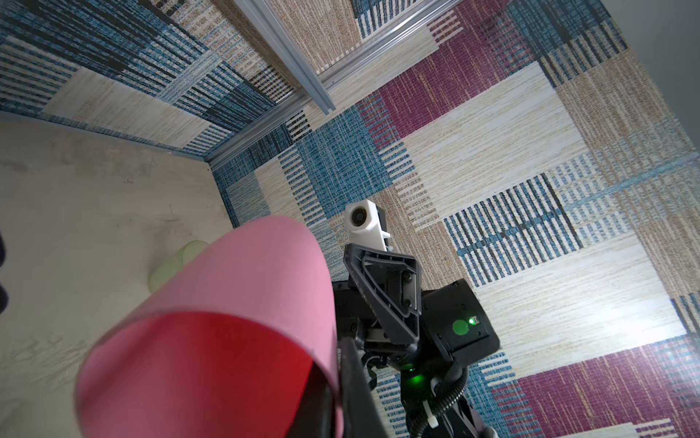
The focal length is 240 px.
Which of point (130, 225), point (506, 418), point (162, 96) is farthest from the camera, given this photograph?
point (506, 418)

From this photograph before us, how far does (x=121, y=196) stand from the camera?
44.0cm

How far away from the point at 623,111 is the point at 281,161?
735 mm

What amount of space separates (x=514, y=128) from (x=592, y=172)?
0.531 feet

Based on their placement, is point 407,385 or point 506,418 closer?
point 407,385

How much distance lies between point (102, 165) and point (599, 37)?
37.62 inches

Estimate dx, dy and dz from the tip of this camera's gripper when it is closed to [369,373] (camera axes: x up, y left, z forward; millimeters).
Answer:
(-108, -36, 162)

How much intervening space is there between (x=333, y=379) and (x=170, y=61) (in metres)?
0.532

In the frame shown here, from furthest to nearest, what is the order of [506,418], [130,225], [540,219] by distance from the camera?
[506,418]
[540,219]
[130,225]

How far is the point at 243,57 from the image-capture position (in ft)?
1.569

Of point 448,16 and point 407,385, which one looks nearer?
point 407,385

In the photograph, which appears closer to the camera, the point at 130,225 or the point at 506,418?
the point at 130,225

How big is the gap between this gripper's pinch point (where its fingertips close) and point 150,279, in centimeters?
45.4

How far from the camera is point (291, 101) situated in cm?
63.9

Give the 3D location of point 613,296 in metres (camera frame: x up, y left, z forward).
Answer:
(-0.156, -0.545, 0.479)

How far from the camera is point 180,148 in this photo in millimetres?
628

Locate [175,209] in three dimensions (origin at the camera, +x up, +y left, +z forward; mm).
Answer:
(3, 347, 532)

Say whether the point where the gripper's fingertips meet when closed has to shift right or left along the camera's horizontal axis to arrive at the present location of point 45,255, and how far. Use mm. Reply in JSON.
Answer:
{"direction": "left", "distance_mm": 380}

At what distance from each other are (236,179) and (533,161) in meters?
0.742

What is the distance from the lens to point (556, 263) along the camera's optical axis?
0.503m

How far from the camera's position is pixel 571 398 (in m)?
0.509

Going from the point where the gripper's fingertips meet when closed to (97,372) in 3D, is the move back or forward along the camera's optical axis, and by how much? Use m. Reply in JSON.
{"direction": "back", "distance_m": 0.017}

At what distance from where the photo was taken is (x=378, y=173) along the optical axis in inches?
23.87

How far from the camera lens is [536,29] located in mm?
505

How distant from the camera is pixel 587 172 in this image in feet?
1.585

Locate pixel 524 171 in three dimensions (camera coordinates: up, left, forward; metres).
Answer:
(0.080, -0.398, 0.514)

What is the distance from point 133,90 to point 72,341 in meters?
0.377
